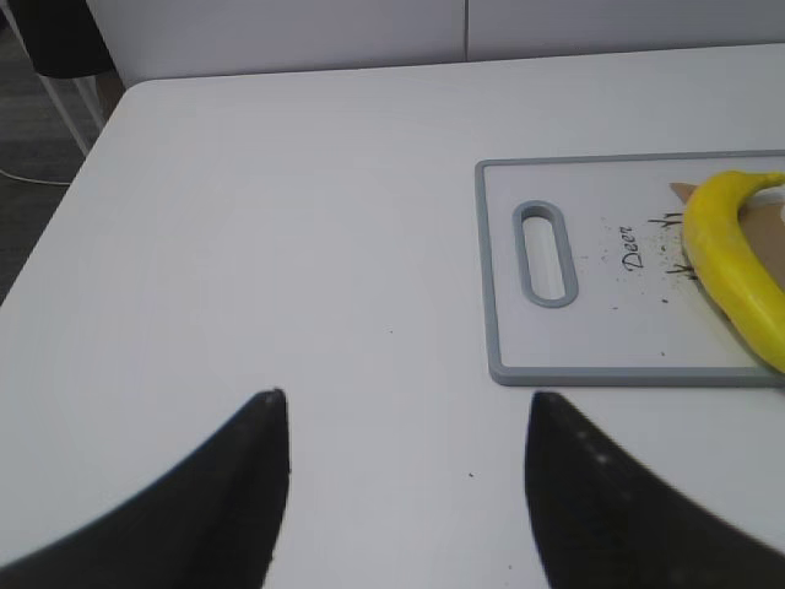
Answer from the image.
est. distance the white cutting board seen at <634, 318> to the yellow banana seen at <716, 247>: 7.2 centimetres
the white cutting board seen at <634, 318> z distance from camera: 41.5 centimetres
